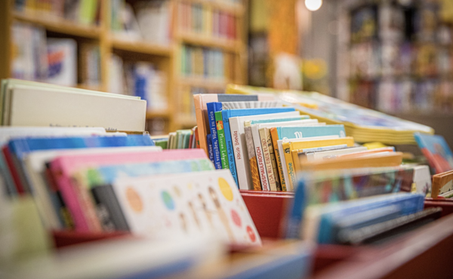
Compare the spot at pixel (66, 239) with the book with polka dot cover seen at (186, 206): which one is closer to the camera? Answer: Going with the spot at pixel (66, 239).
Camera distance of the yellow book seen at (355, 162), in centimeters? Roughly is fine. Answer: Estimated at 106 centimeters.
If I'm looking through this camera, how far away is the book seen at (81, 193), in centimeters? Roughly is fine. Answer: About 88 centimeters.
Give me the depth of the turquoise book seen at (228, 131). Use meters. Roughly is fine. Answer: Somewhere near 1.31 meters.
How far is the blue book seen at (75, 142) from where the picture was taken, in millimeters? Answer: Maybe 995 millimeters.
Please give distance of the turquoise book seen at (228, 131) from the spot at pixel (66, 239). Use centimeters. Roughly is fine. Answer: ~55 centimeters
